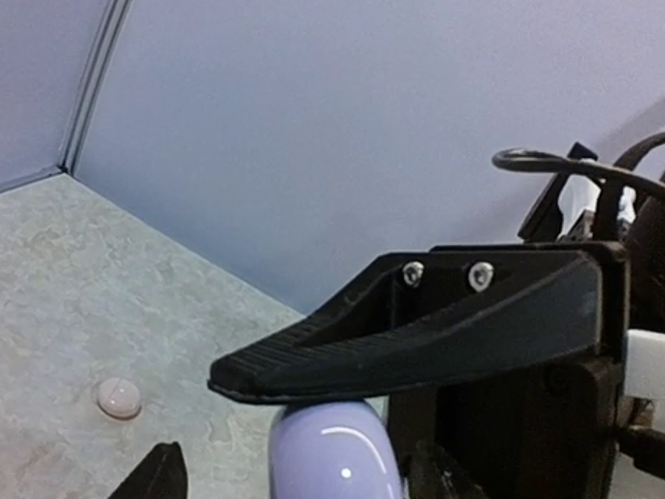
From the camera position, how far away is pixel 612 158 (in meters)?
0.716

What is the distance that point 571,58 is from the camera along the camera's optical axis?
2.234ft

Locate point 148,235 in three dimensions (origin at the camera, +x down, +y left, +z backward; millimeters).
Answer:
(-21, 316, -810)

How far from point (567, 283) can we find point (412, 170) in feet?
2.337

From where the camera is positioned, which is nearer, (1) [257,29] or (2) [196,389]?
(2) [196,389]

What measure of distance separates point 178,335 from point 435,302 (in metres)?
0.574

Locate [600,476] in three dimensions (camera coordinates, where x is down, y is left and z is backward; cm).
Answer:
(5.8, -6.8, -10.4)

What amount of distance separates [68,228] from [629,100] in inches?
36.57

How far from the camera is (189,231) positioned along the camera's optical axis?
0.896 metres

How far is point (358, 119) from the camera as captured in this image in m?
0.776

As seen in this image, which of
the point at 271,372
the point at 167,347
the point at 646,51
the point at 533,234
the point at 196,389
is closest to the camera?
the point at 271,372

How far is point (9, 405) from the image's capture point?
0.406 metres

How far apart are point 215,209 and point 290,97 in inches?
9.64

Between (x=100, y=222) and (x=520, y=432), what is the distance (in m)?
0.792

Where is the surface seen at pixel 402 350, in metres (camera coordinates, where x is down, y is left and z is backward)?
(0.017, -0.012, -0.083)

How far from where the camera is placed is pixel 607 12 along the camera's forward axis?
25.32 inches

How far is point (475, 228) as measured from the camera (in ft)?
2.622

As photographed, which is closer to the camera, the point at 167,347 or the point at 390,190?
the point at 167,347

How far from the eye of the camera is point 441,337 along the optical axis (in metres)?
0.085

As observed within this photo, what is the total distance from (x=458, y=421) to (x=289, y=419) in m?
0.076

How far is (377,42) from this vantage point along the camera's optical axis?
28.73 inches

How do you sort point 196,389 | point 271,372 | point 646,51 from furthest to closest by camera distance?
point 646,51 → point 196,389 → point 271,372

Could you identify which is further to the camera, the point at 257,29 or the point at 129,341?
the point at 257,29
